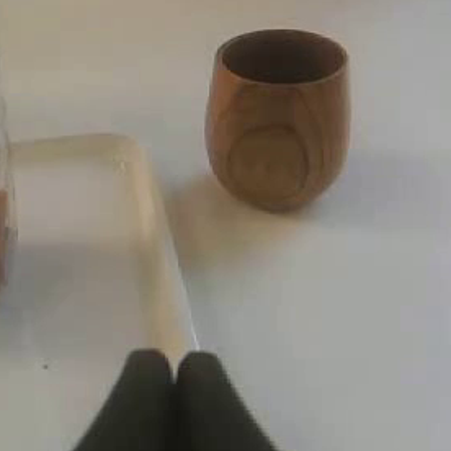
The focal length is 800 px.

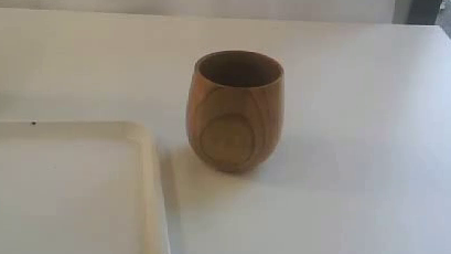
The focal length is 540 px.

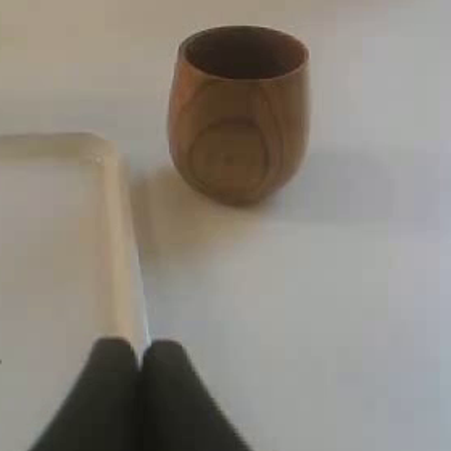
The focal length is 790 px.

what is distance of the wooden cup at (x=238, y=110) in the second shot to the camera Roughly 41.2cm.
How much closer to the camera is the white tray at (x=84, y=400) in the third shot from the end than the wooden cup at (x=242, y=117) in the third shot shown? 7.4cm.
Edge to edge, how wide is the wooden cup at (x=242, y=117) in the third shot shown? Roughly 7.7cm.
